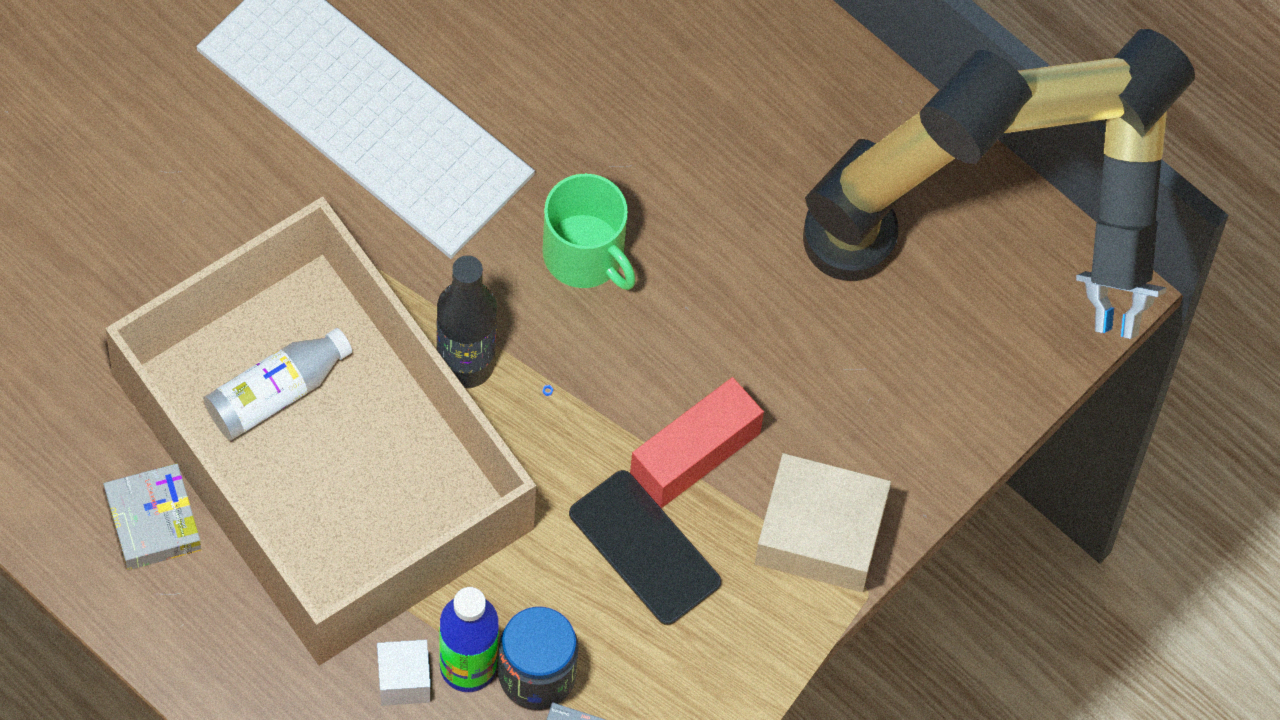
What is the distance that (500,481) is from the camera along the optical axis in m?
5.04

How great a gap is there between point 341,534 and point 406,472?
9.4cm

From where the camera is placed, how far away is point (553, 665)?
16.100 feet

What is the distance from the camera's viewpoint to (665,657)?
5021mm

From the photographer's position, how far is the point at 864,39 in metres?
5.30

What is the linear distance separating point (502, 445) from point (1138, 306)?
64.2 cm

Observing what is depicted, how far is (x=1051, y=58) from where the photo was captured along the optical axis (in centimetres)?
615.9

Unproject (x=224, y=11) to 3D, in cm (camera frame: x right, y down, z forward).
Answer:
(-43.8, -36.7, 528.6)

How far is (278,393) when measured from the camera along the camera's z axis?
5.07 m

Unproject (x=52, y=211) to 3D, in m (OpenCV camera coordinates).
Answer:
(-0.607, -0.153, 5.188)

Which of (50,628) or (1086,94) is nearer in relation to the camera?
(1086,94)

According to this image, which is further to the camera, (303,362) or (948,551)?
(948,551)

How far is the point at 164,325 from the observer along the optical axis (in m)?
5.07

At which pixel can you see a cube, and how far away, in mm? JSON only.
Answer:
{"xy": [403, 672], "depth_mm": 4953}

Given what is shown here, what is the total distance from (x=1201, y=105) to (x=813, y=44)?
983 millimetres

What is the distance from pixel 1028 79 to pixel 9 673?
1.63 m

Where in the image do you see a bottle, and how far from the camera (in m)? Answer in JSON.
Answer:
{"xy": [274, 383], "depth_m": 5.063}

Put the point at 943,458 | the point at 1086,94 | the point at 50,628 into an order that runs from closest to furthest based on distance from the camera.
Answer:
the point at 1086,94 → the point at 943,458 → the point at 50,628

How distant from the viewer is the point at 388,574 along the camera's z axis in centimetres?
491.6
